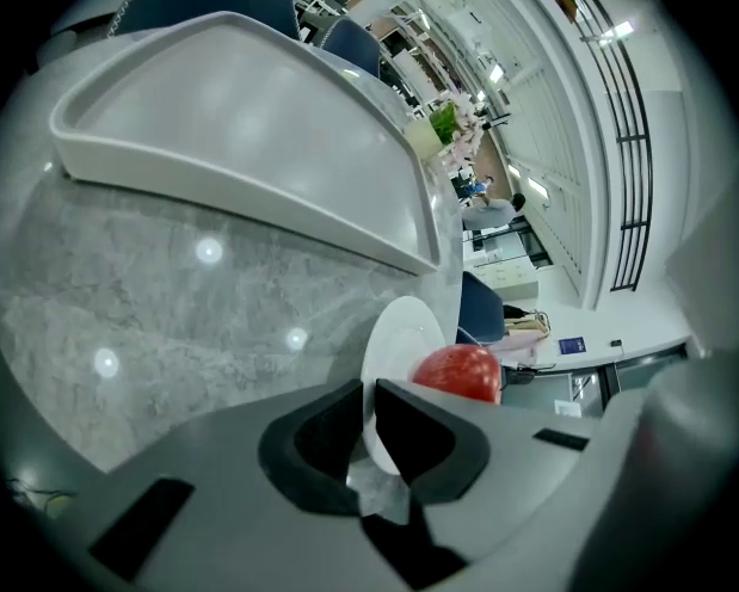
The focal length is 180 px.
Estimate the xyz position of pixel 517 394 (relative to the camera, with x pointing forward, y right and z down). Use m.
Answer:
(2.276, 2.439, 1.627)

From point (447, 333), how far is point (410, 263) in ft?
0.653

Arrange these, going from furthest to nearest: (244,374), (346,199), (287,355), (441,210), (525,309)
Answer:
1. (525,309)
2. (441,210)
3. (346,199)
4. (287,355)
5. (244,374)

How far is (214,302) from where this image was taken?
8.0 centimetres

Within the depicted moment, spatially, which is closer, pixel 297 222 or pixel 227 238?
pixel 227 238

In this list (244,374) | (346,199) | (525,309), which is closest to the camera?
(244,374)

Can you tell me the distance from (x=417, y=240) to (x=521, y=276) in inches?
161.62

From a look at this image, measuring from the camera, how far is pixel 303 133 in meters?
0.126

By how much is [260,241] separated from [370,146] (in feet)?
0.705

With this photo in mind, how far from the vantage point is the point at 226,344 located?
0.082 meters

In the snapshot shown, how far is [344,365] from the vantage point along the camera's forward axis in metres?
0.141

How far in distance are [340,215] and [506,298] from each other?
4318mm

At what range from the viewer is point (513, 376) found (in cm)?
203.8

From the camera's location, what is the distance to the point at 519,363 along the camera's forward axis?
217.1 cm

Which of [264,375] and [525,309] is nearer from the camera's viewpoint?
[264,375]

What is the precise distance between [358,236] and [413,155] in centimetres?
29.4

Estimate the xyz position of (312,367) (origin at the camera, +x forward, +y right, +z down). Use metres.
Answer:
(0.120, -0.040, 0.050)

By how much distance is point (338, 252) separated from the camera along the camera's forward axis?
0.503ft

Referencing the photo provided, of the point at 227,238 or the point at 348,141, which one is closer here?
the point at 227,238

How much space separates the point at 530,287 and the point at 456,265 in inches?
148.97

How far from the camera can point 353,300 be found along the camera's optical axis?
0.525 feet

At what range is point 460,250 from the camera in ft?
1.863

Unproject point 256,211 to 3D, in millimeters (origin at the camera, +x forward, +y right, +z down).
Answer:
(90, -66, -49)
